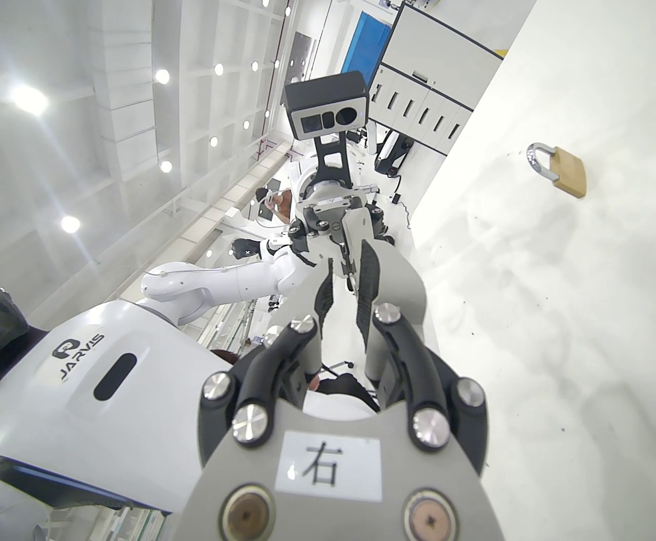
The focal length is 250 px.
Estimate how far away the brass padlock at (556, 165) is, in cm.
23.2
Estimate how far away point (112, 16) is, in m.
2.312
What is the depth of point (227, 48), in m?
4.159
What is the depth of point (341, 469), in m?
0.051
